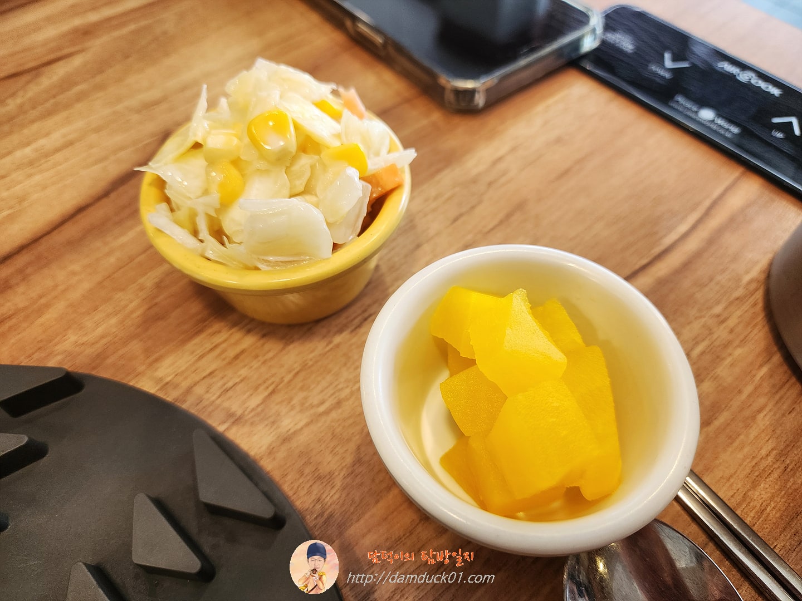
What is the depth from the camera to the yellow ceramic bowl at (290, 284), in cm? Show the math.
Opposite edges: (139, 210), (408, 205)
Real size across the view ≈ 7.5 cm
Size in the image = √((408 - 139)² + (210 - 205)²) = 269 px
Focal length ≈ 530 px
Distance = focal length × real size / size in the image = 530 × 7.5 / 269 = 14.8 cm
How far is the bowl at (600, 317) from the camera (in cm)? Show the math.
Opposite edges: (361, 399), (698, 399)
Real size across the view ≈ 7.7 cm
Size in the image = 698 - 361 = 337 px
Distance = focal length × real size / size in the image = 530 × 7.7 / 337 = 12.1 cm
